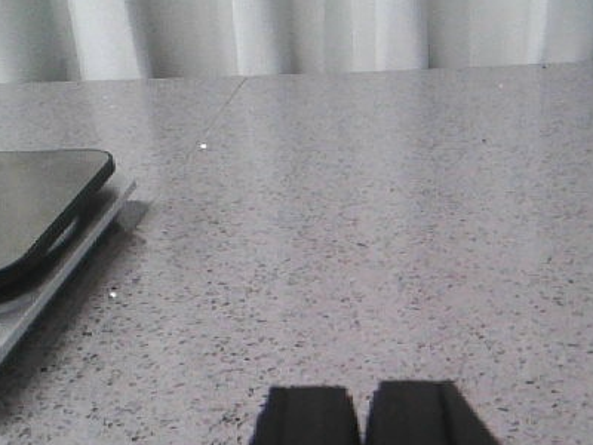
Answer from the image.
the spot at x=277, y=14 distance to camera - 68 centimetres
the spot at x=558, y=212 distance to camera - 37 centimetres
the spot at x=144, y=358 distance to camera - 29 centimetres
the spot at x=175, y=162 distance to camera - 49 centimetres
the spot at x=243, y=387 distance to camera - 27 centimetres
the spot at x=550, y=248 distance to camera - 34 centimetres
